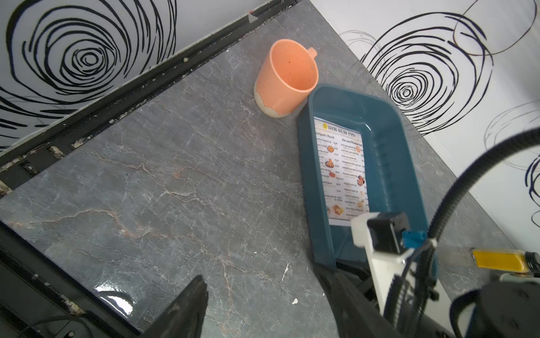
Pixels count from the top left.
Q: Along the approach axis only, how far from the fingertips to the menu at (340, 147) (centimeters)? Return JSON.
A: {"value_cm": 33}
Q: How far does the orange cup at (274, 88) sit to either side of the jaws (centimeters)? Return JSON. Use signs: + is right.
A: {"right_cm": 1}
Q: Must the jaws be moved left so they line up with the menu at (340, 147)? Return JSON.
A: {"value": false}
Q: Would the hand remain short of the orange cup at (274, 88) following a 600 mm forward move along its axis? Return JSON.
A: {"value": false}
